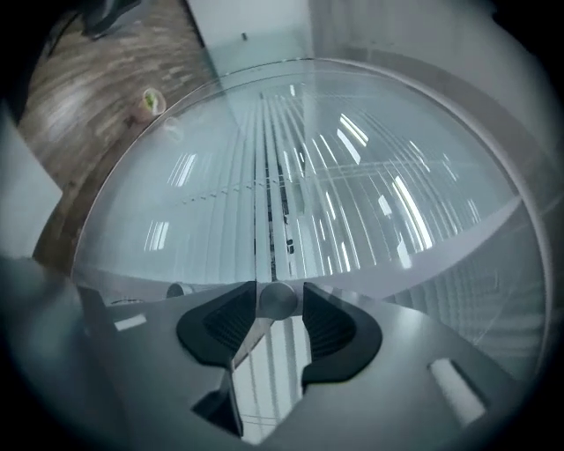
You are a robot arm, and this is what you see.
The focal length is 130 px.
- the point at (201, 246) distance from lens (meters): 0.176
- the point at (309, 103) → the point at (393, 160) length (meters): 0.332
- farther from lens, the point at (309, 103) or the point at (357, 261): point at (309, 103)
